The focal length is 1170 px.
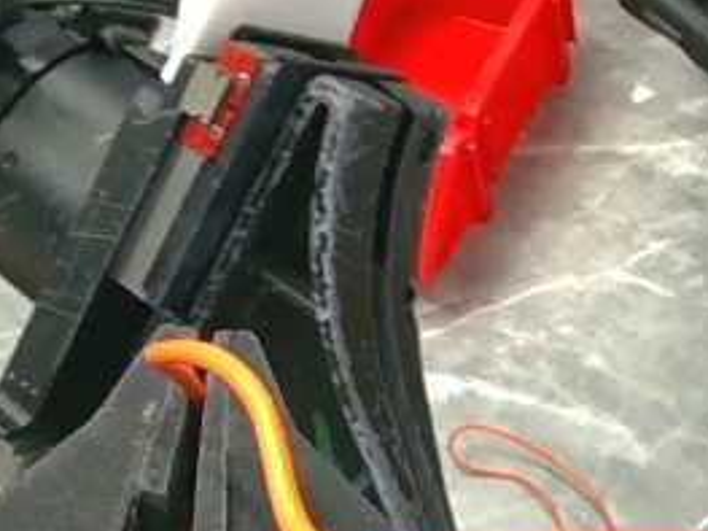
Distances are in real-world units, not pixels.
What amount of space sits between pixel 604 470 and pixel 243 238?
12.91 inches

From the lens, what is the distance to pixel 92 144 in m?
0.225

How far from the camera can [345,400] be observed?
215 mm

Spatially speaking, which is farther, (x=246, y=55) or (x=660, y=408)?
(x=660, y=408)

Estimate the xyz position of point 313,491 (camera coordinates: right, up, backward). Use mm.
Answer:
(-3, -17, -91)

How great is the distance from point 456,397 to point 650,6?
19.3cm

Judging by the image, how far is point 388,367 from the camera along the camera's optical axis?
0.228 m

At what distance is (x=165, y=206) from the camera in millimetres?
204

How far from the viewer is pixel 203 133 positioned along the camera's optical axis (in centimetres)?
20.0

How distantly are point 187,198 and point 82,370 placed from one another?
0.130 ft

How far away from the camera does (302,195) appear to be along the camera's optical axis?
21.0cm

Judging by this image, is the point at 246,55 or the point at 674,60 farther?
the point at 674,60

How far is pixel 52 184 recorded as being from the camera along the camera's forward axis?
224mm

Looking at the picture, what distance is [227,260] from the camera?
0.681 ft

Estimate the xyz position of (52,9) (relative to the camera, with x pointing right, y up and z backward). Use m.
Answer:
(-0.065, 0.055, -0.242)

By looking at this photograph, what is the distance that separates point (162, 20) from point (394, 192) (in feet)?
0.266

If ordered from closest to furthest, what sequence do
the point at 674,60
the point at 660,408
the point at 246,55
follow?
the point at 246,55
the point at 660,408
the point at 674,60

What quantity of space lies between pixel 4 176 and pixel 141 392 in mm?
126

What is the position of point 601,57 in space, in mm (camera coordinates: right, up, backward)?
(125, 107, -608)

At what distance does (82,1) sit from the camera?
241 mm

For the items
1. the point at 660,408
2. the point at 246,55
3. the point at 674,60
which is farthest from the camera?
the point at 674,60
